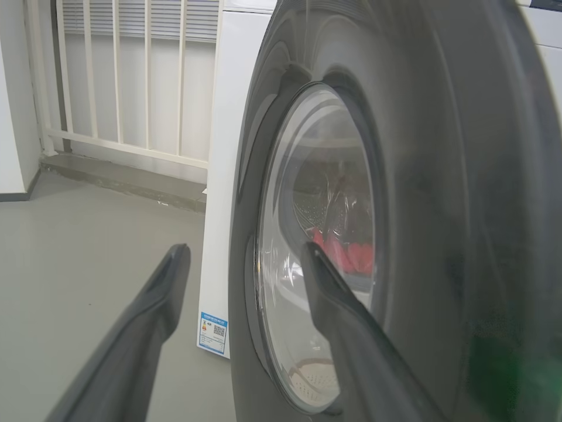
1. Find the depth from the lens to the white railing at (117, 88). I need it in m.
approximately 1.355 m
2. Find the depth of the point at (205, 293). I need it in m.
approximately 0.608 m
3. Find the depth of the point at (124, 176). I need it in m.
approximately 1.491 m
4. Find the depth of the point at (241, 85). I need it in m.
approximately 0.456 m
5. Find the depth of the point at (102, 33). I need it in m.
approximately 1.280 m
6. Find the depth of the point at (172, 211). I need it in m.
approximately 1.426 m
